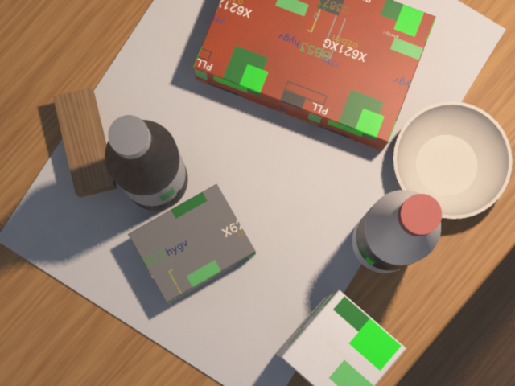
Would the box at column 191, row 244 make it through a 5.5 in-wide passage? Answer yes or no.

Yes

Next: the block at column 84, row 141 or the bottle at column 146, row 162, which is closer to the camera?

The bottle

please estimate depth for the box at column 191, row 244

About 39.1 in

